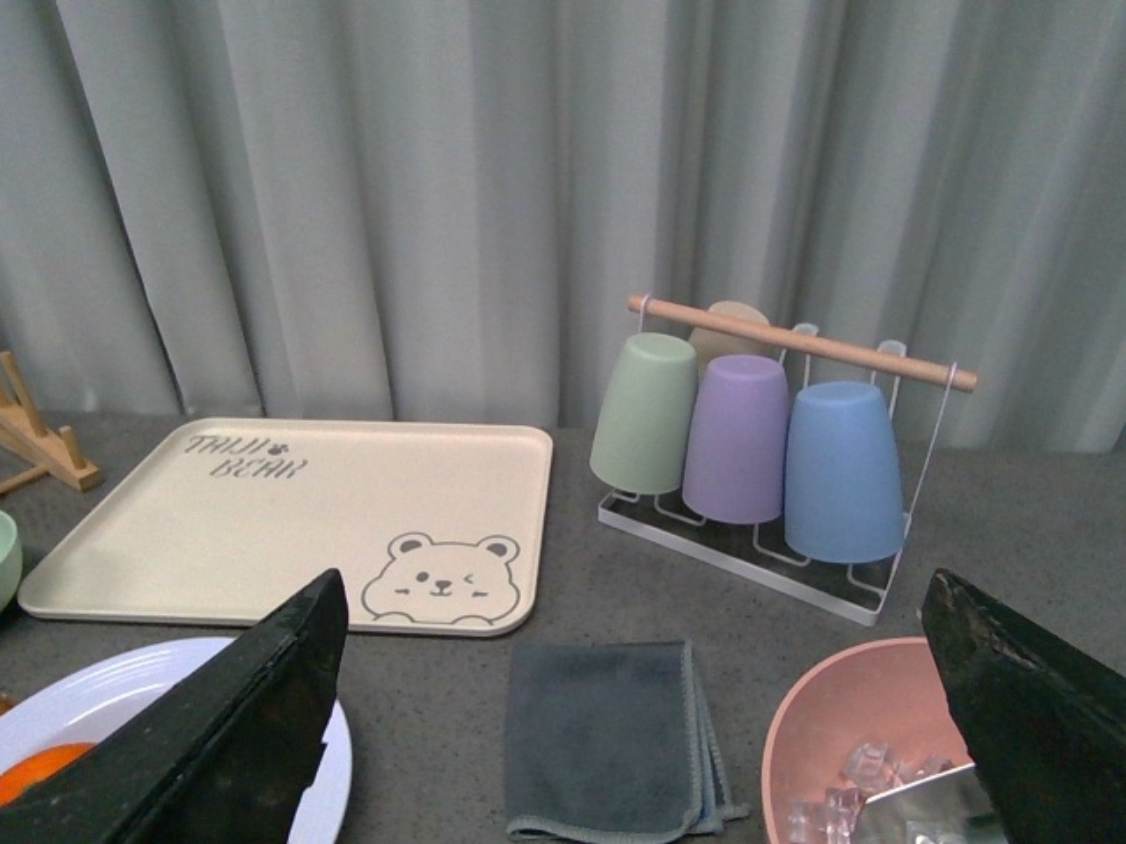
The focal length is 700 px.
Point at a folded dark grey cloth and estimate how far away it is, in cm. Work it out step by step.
Pixel: (607, 739)
Edges: (504, 745), (715, 741)
Size in pixels = sqrt((715 - 504)^2 + (745 - 741)^2) = 211 px
Real size ≈ 12.3 cm
Distance from the camera = focal length * real size / size in pixels = 700 * 12.3 / 211 = 40.8 cm
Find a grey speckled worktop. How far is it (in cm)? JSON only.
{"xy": [1056, 510], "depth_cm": 61.9}
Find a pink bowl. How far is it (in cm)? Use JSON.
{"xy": [845, 739], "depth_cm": 36.8}
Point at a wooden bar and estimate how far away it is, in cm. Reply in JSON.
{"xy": [810, 343], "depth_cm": 50.6}
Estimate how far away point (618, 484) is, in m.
0.540
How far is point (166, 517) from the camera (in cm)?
60.4
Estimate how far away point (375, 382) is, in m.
0.725
